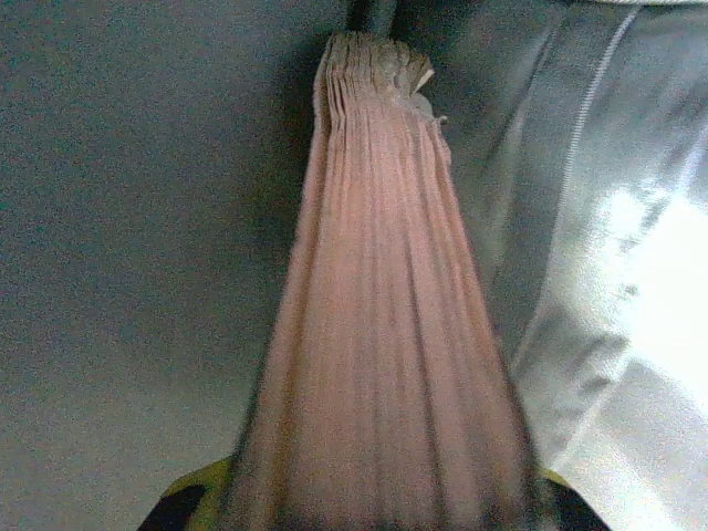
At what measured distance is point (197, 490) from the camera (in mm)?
63

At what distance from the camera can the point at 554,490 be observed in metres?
0.061

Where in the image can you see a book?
[376, 299]

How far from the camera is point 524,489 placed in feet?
0.199

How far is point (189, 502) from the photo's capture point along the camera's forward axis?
6.0 cm
